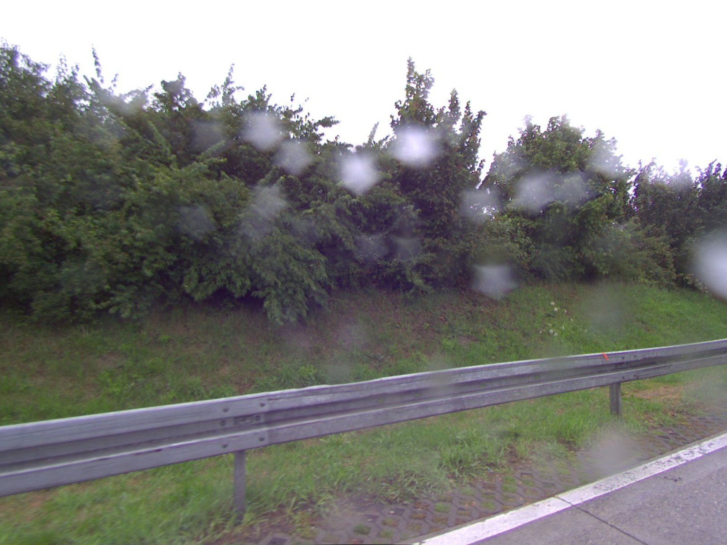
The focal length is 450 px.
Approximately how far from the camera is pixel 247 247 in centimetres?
656

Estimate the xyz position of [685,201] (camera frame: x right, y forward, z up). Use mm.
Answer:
(11553, 16001, 2448)

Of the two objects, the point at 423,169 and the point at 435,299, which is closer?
the point at 423,169

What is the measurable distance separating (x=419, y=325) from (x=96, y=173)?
533 cm

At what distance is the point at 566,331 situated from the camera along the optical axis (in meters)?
9.19

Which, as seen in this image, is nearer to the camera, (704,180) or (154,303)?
(154,303)

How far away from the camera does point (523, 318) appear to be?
9146 mm

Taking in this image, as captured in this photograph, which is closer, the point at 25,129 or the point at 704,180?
the point at 25,129

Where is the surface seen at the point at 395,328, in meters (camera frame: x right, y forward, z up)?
(0.55, 7.65, -0.92)

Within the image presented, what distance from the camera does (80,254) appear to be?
5928 millimetres

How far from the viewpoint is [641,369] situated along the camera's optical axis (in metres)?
4.72

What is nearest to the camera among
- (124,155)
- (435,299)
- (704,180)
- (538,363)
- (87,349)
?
(87,349)

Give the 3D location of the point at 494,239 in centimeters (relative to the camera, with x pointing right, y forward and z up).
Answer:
(306, 1041, 74)

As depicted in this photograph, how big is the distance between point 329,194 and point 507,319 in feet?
14.2

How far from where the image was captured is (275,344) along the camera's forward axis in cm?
650

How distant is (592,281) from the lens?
12495mm

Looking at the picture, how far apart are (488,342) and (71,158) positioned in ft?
22.9

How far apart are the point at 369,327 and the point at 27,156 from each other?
526 centimetres

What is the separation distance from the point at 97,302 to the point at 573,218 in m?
9.93

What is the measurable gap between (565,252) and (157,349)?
952 centimetres

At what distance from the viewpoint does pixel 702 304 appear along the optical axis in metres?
13.6

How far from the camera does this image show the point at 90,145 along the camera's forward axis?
233 inches

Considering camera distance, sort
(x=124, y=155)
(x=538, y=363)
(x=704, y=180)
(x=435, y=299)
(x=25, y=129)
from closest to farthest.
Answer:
(x=25, y=129)
(x=124, y=155)
(x=538, y=363)
(x=435, y=299)
(x=704, y=180)
